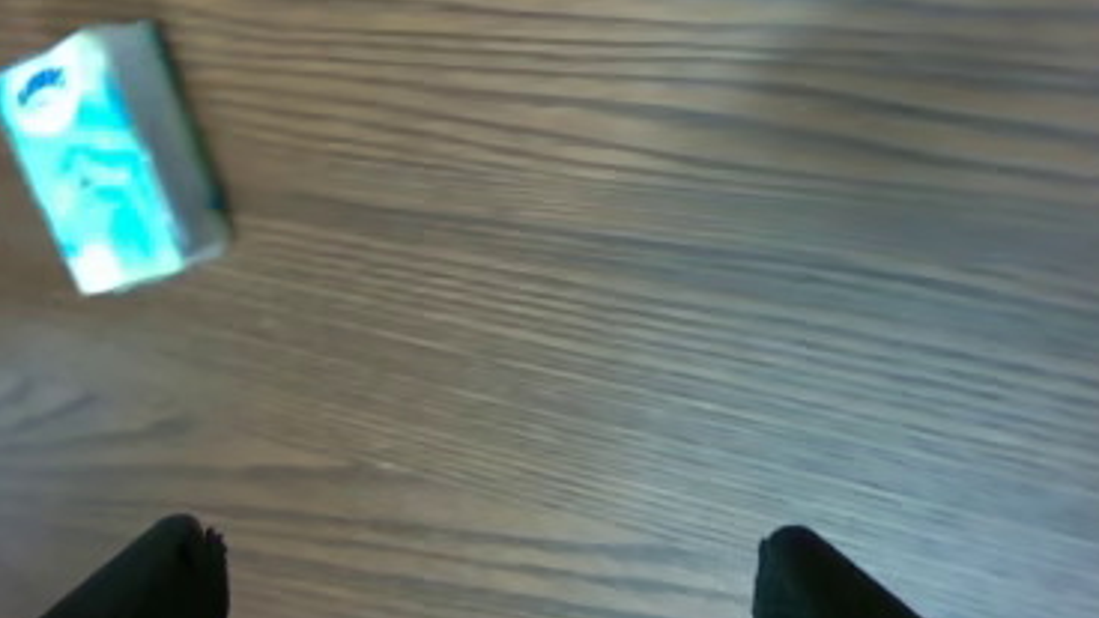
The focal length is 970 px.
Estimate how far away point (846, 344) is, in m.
0.232
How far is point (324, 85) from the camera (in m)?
0.274
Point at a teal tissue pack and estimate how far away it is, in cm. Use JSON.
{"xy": [91, 111], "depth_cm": 27.7}
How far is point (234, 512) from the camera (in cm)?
34.8
